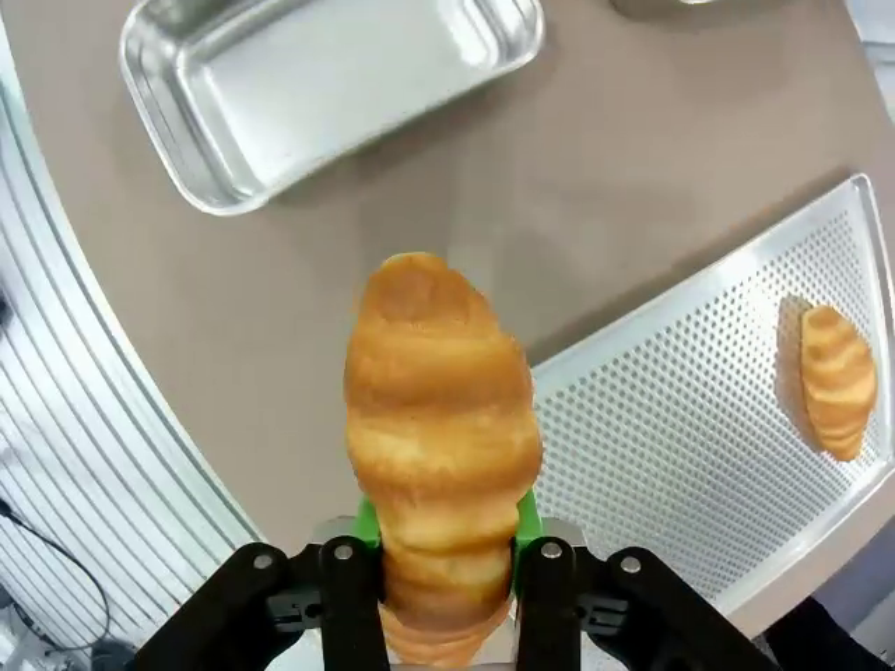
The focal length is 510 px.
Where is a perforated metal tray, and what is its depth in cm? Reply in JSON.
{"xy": [678, 457], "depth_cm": 32.4}
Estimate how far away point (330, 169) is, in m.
0.256
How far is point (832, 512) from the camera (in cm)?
36.7
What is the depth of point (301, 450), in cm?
29.1
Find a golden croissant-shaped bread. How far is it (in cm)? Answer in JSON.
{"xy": [442, 425], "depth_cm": 10.3}
